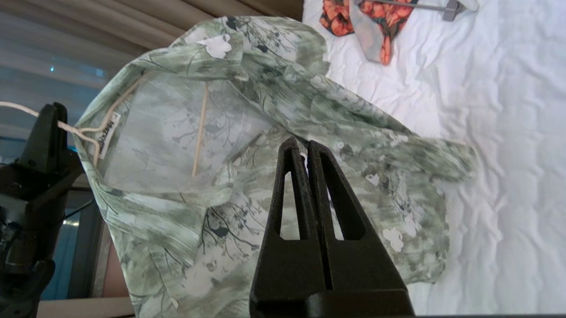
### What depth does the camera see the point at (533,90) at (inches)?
Approximately 22.4 in.

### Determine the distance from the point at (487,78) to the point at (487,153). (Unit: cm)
Around 17.0 cm, point to point.

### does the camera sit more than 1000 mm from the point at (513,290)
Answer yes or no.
No

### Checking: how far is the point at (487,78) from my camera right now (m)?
About 0.641 m from the camera.

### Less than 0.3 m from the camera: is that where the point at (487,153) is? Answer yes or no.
No

